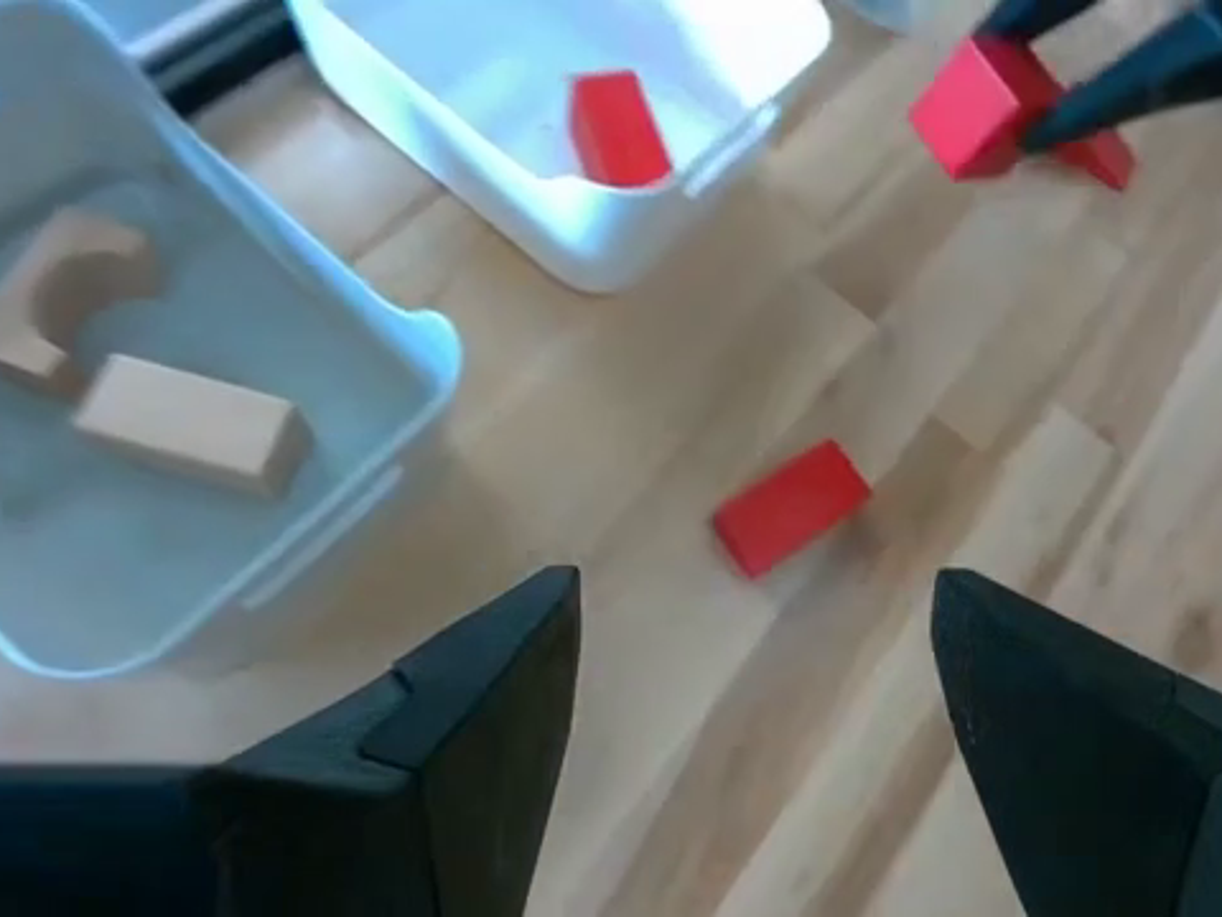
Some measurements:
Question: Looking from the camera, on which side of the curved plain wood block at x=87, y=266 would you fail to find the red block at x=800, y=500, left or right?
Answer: left

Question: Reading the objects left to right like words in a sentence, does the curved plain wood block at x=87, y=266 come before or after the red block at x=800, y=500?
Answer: before

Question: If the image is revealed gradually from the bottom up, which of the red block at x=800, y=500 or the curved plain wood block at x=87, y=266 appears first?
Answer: the red block

